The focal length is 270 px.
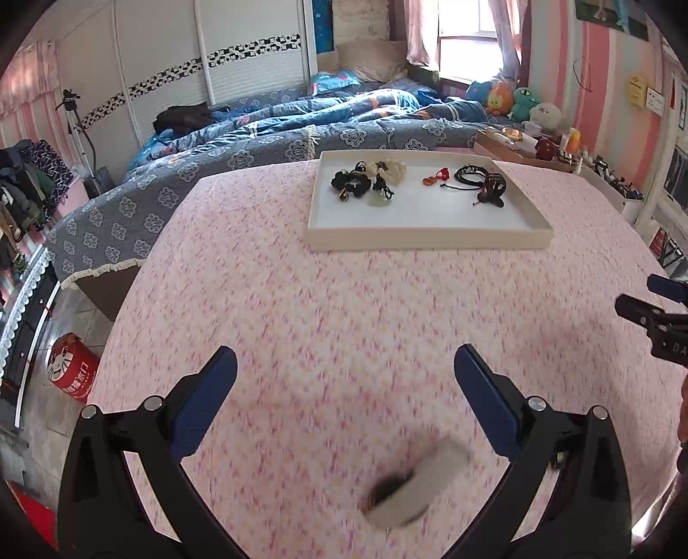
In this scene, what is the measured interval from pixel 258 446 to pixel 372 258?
223 mm

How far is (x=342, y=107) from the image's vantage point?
1196 millimetres

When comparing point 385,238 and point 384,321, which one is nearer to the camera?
point 384,321

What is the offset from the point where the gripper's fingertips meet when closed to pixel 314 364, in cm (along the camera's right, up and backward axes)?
(-2.4, -4.1, -8.3)

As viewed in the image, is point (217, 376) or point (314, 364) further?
point (314, 364)

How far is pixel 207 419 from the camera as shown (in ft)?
0.25

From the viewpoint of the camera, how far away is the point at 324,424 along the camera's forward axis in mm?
178

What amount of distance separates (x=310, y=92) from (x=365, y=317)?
234.6 cm

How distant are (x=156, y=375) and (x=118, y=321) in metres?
0.12

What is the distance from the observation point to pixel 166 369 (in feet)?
0.68

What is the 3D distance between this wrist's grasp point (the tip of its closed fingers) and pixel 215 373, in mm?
65

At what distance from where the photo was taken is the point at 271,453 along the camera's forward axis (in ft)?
0.53

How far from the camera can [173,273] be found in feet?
0.97

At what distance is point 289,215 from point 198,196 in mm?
222

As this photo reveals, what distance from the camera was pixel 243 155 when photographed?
689 millimetres

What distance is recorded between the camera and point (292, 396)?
19.4 cm

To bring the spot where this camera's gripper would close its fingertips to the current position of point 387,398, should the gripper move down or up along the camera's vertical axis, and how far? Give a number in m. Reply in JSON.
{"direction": "down", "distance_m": 0.063}

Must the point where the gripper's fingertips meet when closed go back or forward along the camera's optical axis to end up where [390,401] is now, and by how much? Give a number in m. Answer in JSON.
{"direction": "forward", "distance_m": 0.058}

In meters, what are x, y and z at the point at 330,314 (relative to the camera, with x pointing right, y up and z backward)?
(-0.013, -0.037, -0.249)

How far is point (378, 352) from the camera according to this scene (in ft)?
0.72

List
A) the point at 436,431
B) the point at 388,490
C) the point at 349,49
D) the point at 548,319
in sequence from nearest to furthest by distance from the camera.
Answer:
the point at 388,490 → the point at 436,431 → the point at 548,319 → the point at 349,49

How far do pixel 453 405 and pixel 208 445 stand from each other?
20.0 centimetres

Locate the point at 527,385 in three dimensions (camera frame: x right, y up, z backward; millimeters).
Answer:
(164, -99, -181)

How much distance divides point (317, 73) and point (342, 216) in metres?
2.43

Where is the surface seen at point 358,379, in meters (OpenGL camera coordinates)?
(0.012, -0.085, -0.203)

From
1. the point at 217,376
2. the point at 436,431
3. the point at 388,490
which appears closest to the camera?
the point at 217,376

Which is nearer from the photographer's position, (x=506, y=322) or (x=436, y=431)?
(x=436, y=431)
